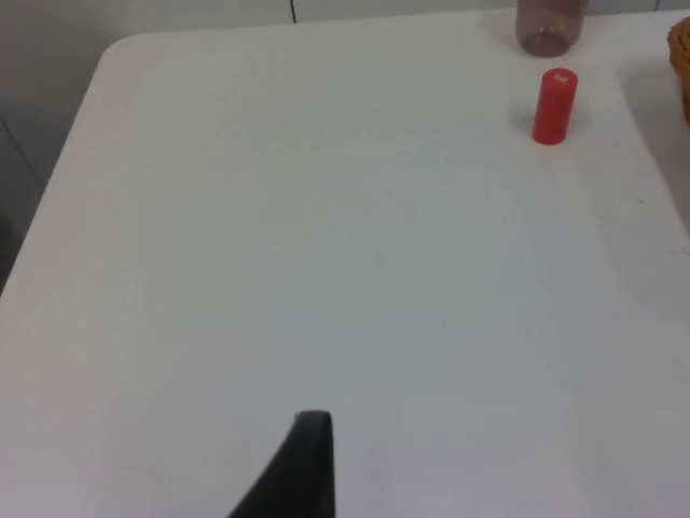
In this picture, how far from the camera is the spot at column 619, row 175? 56.5 centimeters from the camera.
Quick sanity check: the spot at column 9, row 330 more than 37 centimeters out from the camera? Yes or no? yes
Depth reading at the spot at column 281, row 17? Approximately 76.3 centimeters.
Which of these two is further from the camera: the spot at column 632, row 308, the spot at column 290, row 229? Looks like the spot at column 290, row 229.
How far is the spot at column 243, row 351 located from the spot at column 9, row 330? Somewhere around 18.1 centimeters.
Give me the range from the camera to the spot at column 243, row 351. Close to 47.3 centimeters.
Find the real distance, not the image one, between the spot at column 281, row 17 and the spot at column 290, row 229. The distance is about 33.4 centimeters.
